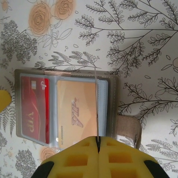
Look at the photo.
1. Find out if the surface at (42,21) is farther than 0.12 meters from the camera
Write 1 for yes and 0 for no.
1
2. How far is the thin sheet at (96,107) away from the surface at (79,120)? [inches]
1.2 inches
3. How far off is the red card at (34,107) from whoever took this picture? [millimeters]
197 millimeters
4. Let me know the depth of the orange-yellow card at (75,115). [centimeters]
16.6 centimeters
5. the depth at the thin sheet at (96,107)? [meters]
0.147 meters
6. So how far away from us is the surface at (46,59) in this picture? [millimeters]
192 millimeters
